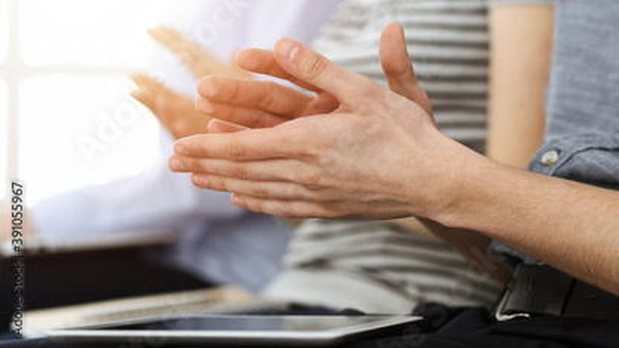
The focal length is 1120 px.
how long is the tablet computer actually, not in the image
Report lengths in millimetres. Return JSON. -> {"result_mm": 220}
